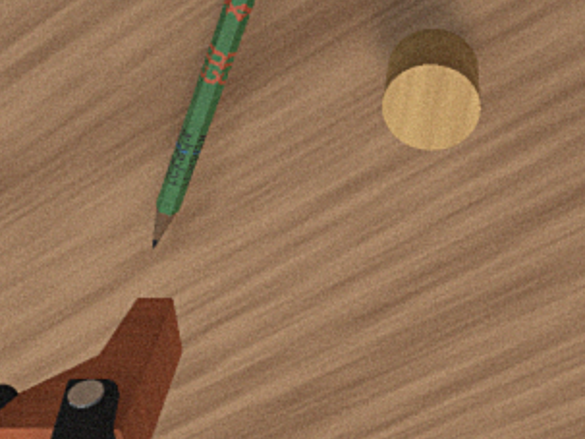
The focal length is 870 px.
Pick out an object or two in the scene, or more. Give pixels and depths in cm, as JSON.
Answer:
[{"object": "pencil", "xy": [234, 16], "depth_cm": 22.9}, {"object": "cylinder", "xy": [431, 89], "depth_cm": 21.6}]

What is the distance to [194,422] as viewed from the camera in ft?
1.113

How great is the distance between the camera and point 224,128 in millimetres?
259

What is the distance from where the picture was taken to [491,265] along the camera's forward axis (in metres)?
0.275

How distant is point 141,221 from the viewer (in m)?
0.285

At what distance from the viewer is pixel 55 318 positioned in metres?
0.316

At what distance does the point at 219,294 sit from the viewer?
0.299 m

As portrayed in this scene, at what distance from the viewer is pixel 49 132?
270mm
